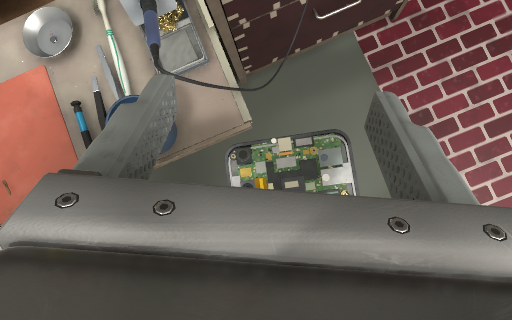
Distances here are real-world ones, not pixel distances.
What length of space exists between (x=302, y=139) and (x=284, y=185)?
1.11 inches

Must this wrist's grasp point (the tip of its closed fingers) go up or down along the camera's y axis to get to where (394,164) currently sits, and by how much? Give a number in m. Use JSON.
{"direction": "down", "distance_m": 0.029}

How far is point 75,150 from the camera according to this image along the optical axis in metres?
0.509

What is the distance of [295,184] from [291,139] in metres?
0.026

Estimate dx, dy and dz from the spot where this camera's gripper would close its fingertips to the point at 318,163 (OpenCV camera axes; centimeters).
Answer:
(2.8, 3.0, 3.2)

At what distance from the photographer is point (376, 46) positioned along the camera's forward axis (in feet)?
3.892

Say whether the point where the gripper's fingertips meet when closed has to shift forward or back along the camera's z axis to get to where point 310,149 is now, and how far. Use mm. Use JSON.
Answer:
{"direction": "forward", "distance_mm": 32}

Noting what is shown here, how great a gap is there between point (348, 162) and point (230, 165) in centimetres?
6.7

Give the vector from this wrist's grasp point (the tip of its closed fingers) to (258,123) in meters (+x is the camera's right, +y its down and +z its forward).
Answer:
(0.001, -0.102, 1.039)

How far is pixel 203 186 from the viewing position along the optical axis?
0.257 feet

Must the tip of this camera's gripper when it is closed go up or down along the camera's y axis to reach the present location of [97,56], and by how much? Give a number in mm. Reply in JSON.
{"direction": "up", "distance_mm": 131}

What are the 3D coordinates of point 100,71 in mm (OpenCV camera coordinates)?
(-237, -135, 517)

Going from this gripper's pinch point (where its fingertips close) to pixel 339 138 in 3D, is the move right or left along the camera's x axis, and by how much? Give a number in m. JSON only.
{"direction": "right", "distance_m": 0.040}

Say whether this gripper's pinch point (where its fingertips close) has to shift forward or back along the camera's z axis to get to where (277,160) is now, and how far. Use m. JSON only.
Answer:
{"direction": "forward", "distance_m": 0.033}

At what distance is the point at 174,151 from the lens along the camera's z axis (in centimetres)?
49.5

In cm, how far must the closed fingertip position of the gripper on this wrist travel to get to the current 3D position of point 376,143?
5.1

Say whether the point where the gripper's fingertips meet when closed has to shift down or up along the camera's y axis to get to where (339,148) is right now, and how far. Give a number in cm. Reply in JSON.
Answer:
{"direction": "down", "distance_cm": 2.1}

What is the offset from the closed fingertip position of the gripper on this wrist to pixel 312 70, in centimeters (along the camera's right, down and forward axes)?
(19.2, -28.9, 103.9)

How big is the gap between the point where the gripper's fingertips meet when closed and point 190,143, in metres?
0.349

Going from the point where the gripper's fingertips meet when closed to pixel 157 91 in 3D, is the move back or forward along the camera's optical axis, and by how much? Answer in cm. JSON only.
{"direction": "back", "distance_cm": 2.0}
